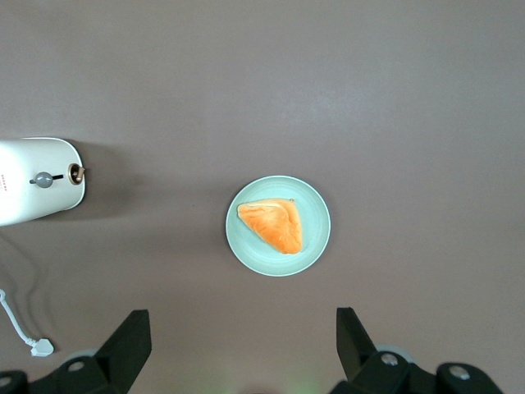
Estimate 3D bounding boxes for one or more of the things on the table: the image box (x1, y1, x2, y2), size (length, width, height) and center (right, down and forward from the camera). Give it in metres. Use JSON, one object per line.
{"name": "light green plate", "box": [226, 176, 331, 277], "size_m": [0.196, 0.192, 0.019], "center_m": [0.029, 0.058, 0.616]}

